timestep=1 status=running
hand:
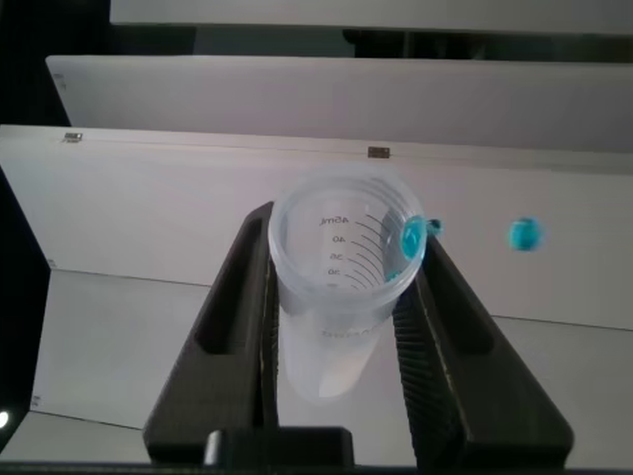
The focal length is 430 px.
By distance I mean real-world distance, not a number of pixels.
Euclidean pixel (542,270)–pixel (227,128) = 82.3 centimetres.
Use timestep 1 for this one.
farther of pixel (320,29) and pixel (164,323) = Pixel (320,29).
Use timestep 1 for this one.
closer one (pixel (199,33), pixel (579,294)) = Pixel (579,294).
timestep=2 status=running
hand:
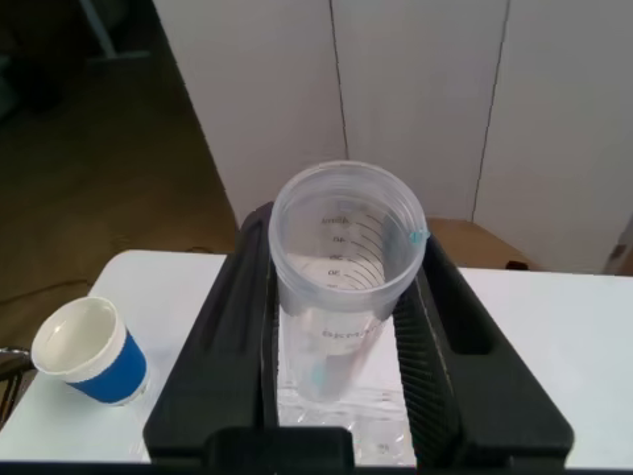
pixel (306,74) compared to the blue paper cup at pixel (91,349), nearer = The blue paper cup at pixel (91,349).
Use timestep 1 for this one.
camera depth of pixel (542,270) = 95.5 centimetres.
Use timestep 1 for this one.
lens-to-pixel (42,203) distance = 104.3 centimetres.
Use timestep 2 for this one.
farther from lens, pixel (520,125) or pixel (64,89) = Pixel (64,89).
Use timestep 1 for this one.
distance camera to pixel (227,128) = 111.0 centimetres.
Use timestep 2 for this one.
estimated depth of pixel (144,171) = 200.8 centimetres.
